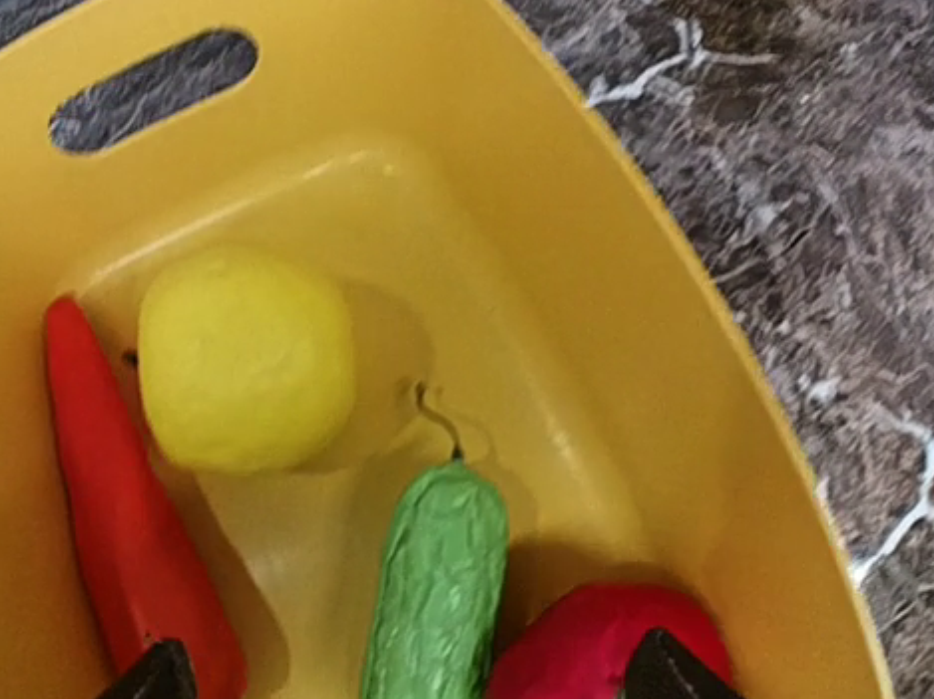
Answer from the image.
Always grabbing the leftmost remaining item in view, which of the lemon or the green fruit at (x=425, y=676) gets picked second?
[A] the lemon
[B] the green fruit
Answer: B
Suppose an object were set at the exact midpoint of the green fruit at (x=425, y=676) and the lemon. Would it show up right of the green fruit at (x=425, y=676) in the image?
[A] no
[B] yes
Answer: A
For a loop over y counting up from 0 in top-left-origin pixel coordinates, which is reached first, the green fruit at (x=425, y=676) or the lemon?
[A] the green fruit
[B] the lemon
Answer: B
